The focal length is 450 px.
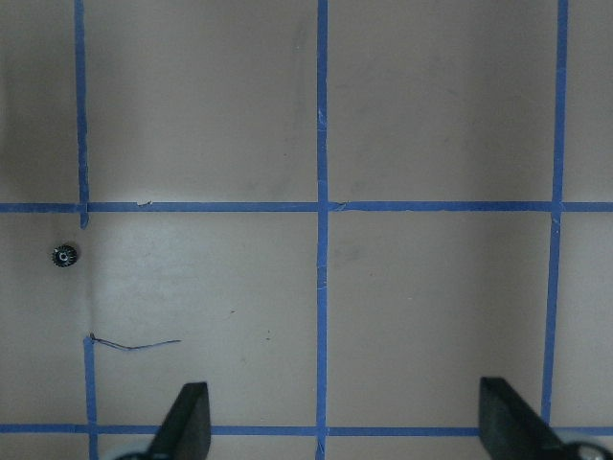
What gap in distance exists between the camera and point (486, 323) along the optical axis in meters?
0.466

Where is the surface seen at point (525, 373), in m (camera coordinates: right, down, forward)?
(0.229, 0.151, 0.470)

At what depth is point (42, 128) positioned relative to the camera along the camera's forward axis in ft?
1.491

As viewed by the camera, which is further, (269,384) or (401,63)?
(269,384)

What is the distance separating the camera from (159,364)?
0.473 m

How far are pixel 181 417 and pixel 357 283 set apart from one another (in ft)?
1.158

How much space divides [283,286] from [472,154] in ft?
0.771

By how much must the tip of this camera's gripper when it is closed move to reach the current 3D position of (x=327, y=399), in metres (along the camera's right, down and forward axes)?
(0.008, 0.122, 0.315)

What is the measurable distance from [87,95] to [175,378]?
1.006 ft

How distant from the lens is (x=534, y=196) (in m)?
0.455

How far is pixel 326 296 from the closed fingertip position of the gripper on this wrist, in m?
0.306

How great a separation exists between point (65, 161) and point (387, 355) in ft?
1.278

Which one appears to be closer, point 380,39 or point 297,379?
point 380,39

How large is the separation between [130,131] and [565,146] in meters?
0.442

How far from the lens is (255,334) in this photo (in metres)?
0.470

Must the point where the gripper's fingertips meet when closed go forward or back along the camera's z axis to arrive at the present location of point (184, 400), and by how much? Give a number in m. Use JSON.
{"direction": "back", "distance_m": 0.028}

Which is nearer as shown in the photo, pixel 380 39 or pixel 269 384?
pixel 380 39

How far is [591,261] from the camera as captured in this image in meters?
0.460

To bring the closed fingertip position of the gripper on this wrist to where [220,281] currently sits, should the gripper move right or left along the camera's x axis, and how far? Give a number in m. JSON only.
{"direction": "left", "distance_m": 0.103}

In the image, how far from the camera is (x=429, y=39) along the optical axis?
1.454 ft

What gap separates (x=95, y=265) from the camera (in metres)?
0.465

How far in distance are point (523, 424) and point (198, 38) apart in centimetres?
44.1

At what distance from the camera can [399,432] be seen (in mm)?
477

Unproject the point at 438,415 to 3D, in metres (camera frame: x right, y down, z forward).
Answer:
(0.138, 0.198, 0.475)

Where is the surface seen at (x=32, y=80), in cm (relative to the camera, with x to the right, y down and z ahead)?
(-28.1, -15.3, 45.1)
